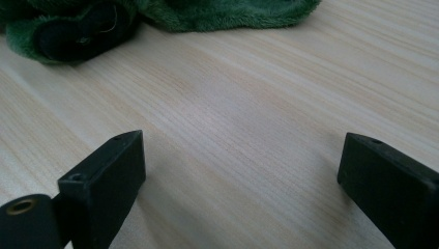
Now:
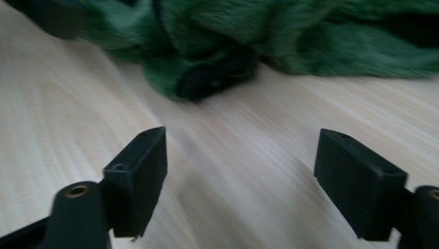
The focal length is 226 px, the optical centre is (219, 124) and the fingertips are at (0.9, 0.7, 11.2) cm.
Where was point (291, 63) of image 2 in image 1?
[164, 18]
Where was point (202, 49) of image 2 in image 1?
[62, 4]
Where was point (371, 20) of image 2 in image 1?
out of view
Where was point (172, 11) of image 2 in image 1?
out of view
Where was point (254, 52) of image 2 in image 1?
[121, 7]
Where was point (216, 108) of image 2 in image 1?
[98, 71]
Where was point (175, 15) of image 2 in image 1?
out of view
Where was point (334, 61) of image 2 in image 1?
[212, 16]
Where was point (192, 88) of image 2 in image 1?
[51, 44]
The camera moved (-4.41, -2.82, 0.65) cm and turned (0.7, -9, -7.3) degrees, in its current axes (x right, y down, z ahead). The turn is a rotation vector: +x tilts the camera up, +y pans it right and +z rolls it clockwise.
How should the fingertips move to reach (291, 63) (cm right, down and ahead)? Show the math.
In image 1: (164, 18)
Lens distortion: small
With the camera's turn undone = (164, 18) rotated by (-0.7, 9, 7.3) degrees = (214, 20)
Disparity in x = 214 - 291 = -77 px
Pixels from centre = 214 - 219 = -5 px
Depth = (focal length · move right - pixels from centre · move ahead) / disparity = (226 · (-4.41) - (-5) · 0.65) / (-77) = (-996.66 - (-3.25)) / (-77) = -993.41 / (-77) = 12.9 cm
Right of the camera = (x - centre x) · depth / focal length = (291 - 219) · 12.9 / 226 = 4.1 cm
Down from the camera = (y - centre y) · depth / focal length = (63 - 124) · 12.9 / 226 = -3.5 cm
Offset = (right, down, depth) - fingertips = (4.1, -3.5, 12.9) - (0.9, 0.7, 11.2) = (3.2, -4.2, 1.7) cm
Would closing now pinch that exact spot? no
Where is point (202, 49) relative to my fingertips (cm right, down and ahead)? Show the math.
In image 1: (62, 4)
Lens distortion: small
With the camera's turn undone = (62, 4) rotated by (-0.7, 9, 7.3) degrees = (125, 2)
Disparity in x = 125 - 202 = -77 px
Pixels from centre = 125 - 219 = -94 px
Depth = (focal length · move right - pixels from centre · move ahead) / disparity = (226 · (-4.41) - (-94) · 0.65) / (-77) = (-996.66 - (-61.1)) / (-77) = -935.56 / (-77) = 12.2 cm
Right of the camera = (x - centre x) · depth / focal length = (202 - 219) · 12.2 / 226 = -0.9 cm
Down from the camera = (y - centre y) · depth / focal length = (49 - 124) · 12.2 / 226 = -4.0 cm
Offset = (right, down, depth) - fingertips = (-0.9, -4.0, 12.2) - (0.9, 0.7, 11.2) = (-1.8, -4.7, 1.0) cm
Would closing now pinch that exact spot? no
